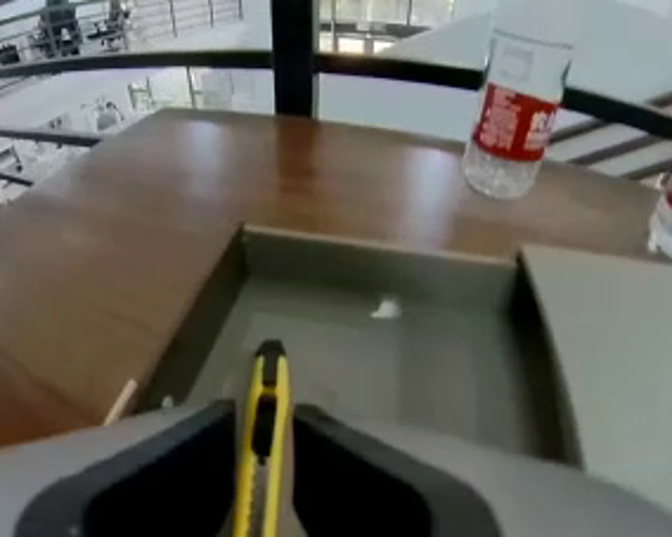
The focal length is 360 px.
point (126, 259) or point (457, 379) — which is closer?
point (457, 379)

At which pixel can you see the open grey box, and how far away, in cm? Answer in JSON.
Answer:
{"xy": [410, 351], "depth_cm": 18.2}

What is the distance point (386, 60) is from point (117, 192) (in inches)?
14.61

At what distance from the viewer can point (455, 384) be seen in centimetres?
16.9

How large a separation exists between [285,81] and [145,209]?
0.318m

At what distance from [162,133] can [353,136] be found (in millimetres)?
224

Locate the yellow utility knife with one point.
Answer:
(259, 448)

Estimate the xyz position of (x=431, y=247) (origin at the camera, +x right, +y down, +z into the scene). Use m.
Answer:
(0.066, -0.014, 0.246)

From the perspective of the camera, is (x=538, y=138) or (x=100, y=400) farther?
(x=538, y=138)

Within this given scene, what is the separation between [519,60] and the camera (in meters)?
0.217

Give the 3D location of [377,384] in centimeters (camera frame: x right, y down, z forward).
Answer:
(2.0, 5.4, 16.8)

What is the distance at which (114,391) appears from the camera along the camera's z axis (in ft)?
0.490

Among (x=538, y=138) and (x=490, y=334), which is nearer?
(x=490, y=334)

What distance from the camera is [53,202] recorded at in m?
0.261

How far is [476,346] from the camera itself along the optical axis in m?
0.184

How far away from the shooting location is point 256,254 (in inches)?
8.00

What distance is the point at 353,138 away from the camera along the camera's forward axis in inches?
14.58

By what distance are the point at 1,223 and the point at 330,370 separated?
311 mm

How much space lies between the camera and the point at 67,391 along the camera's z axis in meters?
0.145
